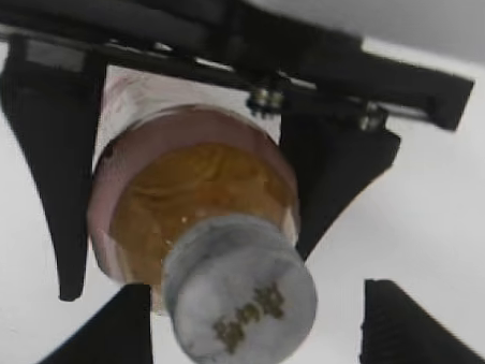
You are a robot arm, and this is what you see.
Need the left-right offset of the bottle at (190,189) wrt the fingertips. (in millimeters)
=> Left by 16 millimeters
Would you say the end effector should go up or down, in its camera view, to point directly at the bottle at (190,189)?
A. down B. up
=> B
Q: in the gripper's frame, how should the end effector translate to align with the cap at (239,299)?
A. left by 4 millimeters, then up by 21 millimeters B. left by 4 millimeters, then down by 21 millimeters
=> A
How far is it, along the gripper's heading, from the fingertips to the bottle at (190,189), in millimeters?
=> 12 millimeters
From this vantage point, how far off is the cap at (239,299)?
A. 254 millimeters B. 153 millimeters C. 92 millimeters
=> C
